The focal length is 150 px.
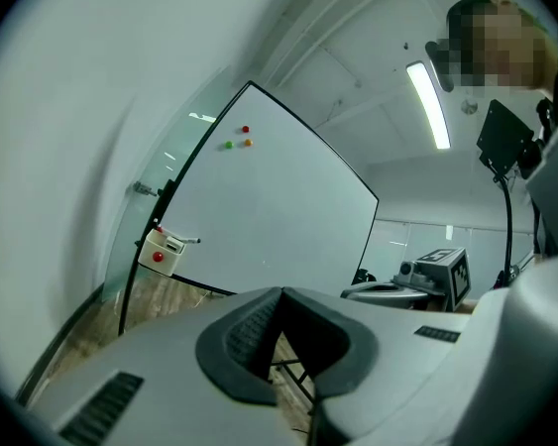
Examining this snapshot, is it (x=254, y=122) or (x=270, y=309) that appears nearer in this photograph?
(x=270, y=309)

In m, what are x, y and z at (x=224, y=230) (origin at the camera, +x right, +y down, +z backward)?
(-0.209, 0.030, -0.556)

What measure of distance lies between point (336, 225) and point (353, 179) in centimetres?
33.2

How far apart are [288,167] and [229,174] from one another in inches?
10.79

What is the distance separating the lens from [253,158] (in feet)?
1.90

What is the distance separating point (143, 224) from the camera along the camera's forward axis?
100.7 centimetres

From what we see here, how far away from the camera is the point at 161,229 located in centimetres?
41.8

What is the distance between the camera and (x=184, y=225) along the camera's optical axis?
49.0cm

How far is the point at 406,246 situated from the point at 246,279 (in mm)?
3171

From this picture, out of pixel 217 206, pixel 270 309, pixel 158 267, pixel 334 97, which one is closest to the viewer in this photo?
pixel 270 309

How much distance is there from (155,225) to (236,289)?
401 millimetres

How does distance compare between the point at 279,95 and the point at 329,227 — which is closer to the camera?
the point at 329,227

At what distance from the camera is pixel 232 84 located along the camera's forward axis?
1.47 meters

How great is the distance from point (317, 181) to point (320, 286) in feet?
1.96

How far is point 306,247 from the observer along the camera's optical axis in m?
0.75

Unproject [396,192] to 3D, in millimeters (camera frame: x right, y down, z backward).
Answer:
(2655, -645, -2809)

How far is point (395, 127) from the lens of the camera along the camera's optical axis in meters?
2.08

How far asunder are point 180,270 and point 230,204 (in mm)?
314

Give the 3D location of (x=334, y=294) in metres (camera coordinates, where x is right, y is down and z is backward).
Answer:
(0.361, 0.475, -0.905)

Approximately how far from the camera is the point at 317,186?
749 millimetres

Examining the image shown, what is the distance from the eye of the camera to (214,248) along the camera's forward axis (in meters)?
0.55

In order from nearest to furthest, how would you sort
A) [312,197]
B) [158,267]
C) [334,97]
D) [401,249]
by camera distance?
[158,267] < [312,197] < [334,97] < [401,249]

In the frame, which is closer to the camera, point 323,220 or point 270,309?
point 270,309
